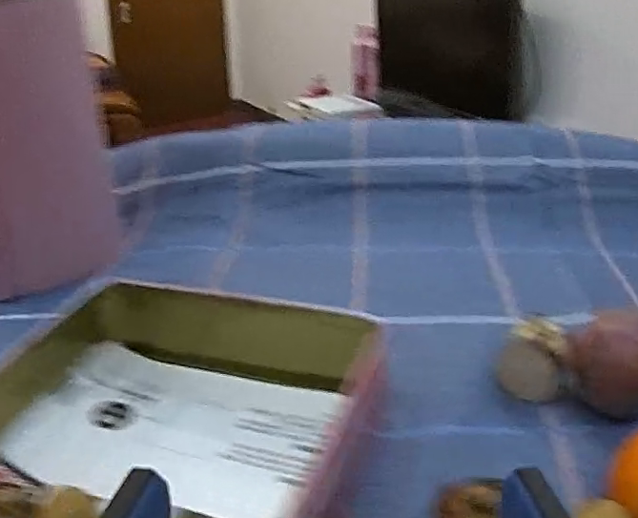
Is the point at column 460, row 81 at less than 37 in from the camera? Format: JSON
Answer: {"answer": false}
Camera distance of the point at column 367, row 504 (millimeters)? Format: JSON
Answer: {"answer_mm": 205}
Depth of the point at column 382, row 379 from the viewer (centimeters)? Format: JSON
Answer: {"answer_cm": 23.3}
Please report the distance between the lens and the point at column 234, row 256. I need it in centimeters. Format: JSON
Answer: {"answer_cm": 40.1}
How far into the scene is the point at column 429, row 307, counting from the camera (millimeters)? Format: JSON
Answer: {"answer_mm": 332}
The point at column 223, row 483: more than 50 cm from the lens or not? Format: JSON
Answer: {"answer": false}
